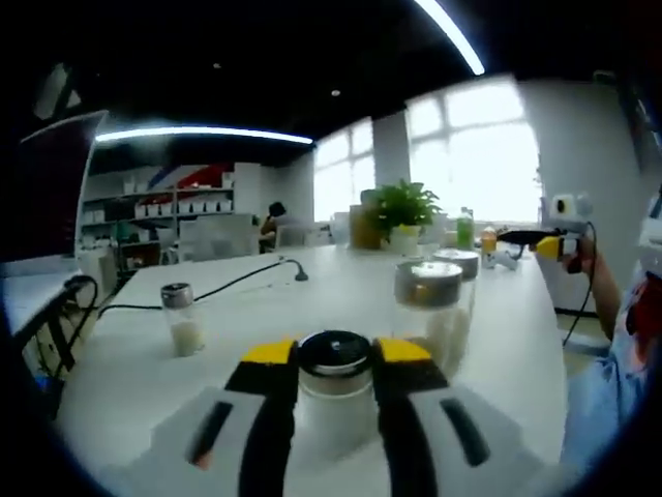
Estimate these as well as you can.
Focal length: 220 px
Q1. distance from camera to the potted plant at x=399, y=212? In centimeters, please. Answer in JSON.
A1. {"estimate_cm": 102.7}

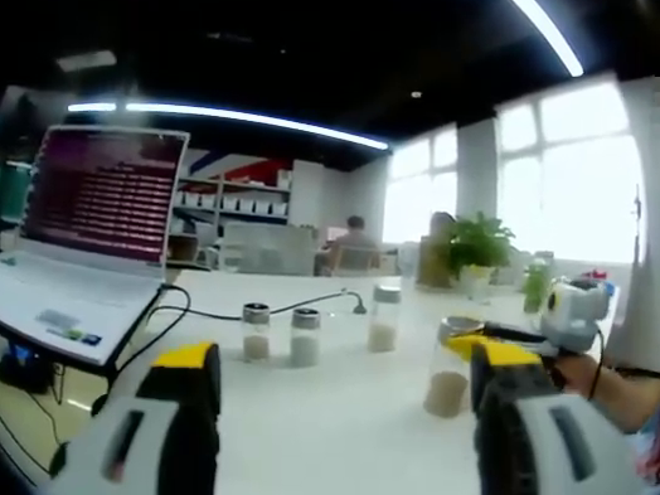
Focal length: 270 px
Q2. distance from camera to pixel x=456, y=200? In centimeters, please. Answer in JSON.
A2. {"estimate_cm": 308.9}

